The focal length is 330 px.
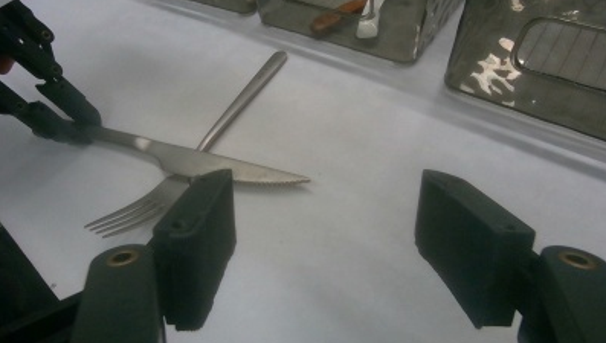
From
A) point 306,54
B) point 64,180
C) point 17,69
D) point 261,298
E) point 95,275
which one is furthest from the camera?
point 17,69

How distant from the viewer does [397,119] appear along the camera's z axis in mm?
220

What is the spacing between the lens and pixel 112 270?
0.06m

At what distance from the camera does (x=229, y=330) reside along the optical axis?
15.9 centimetres

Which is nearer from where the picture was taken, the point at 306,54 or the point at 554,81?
the point at 554,81

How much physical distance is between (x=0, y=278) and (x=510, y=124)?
1.232 ft

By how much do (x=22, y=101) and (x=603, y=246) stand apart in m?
0.34

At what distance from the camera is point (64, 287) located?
7.19 inches

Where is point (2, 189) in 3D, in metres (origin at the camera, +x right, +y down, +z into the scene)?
(-0.215, 0.013, 0.231)

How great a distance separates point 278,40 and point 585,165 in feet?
0.76

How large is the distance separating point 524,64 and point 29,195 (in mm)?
322

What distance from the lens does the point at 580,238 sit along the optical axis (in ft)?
0.53

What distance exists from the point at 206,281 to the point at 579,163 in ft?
0.68

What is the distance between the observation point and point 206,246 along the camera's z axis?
0.07m

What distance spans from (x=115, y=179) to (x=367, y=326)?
185 millimetres

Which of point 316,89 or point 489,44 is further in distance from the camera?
point 316,89

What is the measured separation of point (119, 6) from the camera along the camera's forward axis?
0.36 metres

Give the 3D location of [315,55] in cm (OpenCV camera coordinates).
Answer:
(1.0, -9.4, 26.9)

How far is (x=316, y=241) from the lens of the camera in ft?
0.59

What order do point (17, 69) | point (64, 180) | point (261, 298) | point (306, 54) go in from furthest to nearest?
point (17, 69) → point (306, 54) → point (64, 180) → point (261, 298)

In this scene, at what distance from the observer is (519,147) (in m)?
0.20

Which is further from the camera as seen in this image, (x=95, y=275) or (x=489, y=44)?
(x=489, y=44)

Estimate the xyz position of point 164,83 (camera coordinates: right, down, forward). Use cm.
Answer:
(-11.7, -7.5, 27.5)
